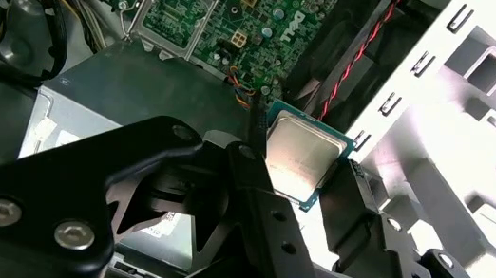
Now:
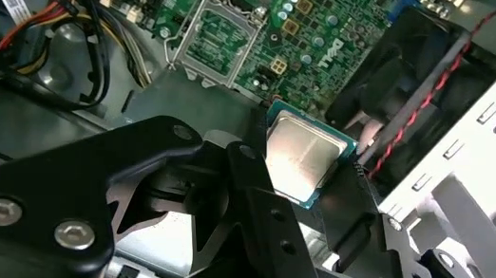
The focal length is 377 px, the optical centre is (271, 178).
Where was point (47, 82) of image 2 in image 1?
[7, 56]
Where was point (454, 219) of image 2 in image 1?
[426, 201]
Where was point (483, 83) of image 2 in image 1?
[418, 34]
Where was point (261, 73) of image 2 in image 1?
[222, 47]
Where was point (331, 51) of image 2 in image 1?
[292, 25]
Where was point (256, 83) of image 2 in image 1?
[216, 57]
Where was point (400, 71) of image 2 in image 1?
[345, 33]
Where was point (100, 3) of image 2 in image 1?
out of view
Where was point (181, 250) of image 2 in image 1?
hidden
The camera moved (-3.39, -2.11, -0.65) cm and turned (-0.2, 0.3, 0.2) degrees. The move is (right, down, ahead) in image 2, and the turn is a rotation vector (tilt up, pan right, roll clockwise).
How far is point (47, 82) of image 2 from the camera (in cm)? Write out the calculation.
Same point in image 1: (7, 56)
Lens distortion: small
Corrected for the turn = (7, 56) rotated by (0.2, -0.3, -0.2) degrees = (3, 55)
Shift in x = 3 - 47 = -44 px
Pixels from centre = 3 - 271 = -268 px
Depth = (focal length × move right - pixels from centre × move ahead) / shift = (377 × (-3.39) - (-268) × (-0.65)) / (-44) = (-1278.03 - 174.2) / (-44) = -1452.23 / (-44) = 33.0 cm
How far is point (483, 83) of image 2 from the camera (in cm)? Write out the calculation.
Same point in image 1: (418, 34)
Lens distortion: small
Corrected for the turn = (418, 34) rotated by (0.2, -0.3, -0.2) degrees = (415, 32)
Shift in x = 415 - 483 = -68 px
Pixels from centre = 415 - 271 = 144 px
Depth = (focal length × move right - pixels from centre × move ahead) / shift = (377 × (-3.39) - 144 × (-0.65)) / (-68) = (-1278.03 - (-93.6)) / (-68) = -1184.43 / (-68) = 17.4 cm
